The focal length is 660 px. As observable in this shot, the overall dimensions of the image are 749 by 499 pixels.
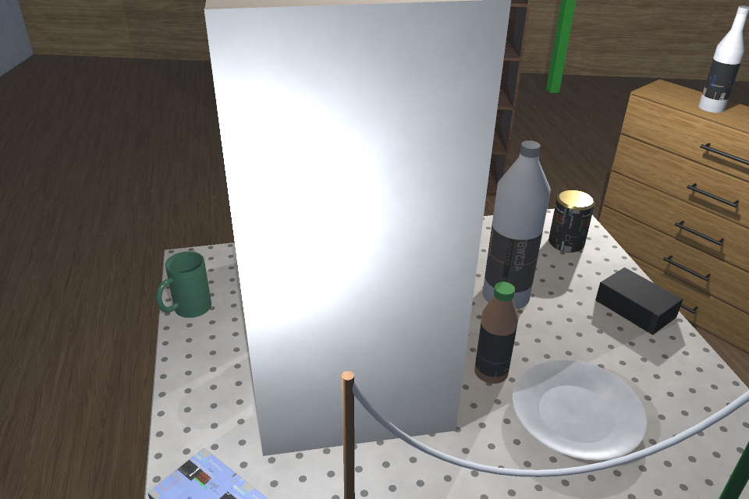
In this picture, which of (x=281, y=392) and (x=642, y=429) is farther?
(x=642, y=429)

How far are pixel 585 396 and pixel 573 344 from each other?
0.404 feet

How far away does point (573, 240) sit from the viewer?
4.385ft

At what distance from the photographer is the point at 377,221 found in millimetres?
742

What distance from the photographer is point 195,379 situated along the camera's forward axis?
105.8 cm

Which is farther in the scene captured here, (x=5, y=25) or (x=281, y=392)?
(x=5, y=25)

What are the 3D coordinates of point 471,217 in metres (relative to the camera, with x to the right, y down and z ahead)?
(0.112, -0.037, 0.762)

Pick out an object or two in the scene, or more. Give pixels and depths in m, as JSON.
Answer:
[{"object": "plate", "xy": [580, 409], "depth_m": 1.012}, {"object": "bottle", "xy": [517, 225], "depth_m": 1.104}]

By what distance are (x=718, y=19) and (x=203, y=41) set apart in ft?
10.442

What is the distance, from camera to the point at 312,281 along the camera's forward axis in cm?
77.6

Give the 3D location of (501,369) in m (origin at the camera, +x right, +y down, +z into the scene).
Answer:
(0.200, 0.190, 1.043)

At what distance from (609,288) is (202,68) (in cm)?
360.4

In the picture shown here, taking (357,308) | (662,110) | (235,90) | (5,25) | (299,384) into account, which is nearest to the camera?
(235,90)

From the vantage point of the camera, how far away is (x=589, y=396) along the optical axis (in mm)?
1034

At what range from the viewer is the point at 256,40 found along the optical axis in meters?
0.605

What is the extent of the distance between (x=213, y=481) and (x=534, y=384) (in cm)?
50.3

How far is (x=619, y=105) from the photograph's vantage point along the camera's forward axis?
12.519 feet

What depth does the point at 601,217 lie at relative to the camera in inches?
94.03
